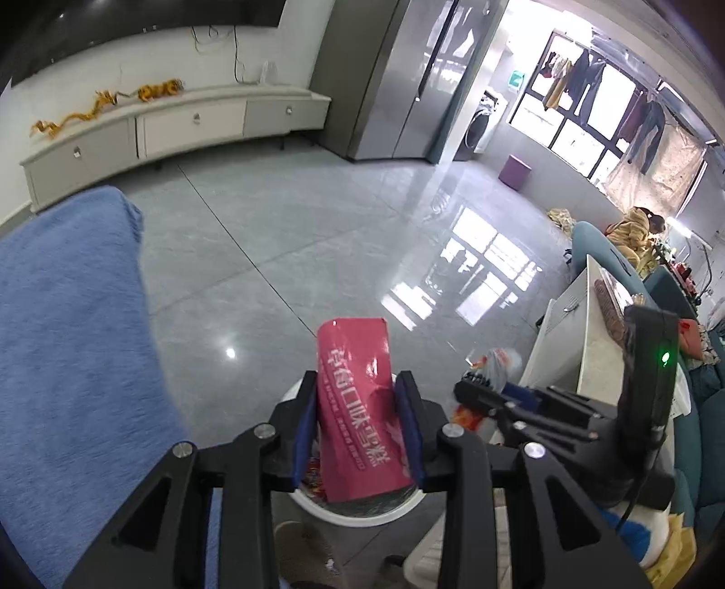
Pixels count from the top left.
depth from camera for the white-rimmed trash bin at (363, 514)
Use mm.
295 millimeters.
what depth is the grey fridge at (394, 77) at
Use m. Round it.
1.21 meters.
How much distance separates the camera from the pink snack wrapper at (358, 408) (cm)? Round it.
10 centimeters.
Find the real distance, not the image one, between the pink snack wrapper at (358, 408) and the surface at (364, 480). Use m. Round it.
0.03 meters.
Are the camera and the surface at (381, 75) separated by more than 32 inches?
Yes.
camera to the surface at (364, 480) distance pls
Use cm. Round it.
9 centimeters.
